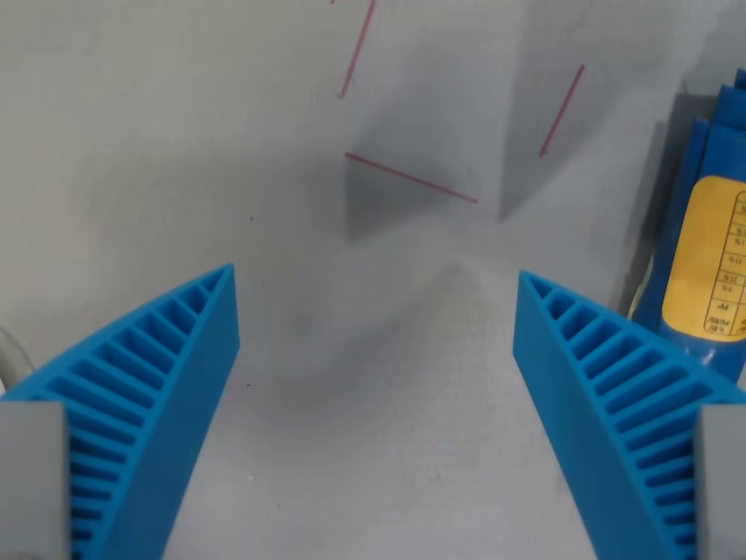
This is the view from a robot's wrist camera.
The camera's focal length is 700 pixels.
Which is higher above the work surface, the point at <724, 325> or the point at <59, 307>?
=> point at <724, 325>
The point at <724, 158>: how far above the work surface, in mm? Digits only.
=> 26
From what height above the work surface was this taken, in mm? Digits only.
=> 221
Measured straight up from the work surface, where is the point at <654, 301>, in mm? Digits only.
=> 19
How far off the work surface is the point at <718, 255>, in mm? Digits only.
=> 31
